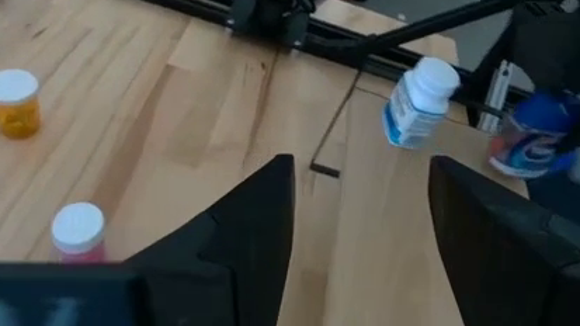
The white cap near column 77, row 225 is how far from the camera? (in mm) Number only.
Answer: 374
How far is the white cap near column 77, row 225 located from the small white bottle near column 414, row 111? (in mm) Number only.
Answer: 305
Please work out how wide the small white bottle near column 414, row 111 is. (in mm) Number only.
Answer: 51
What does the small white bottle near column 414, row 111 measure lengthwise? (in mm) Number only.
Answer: 93
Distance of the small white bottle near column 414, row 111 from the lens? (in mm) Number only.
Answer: 417
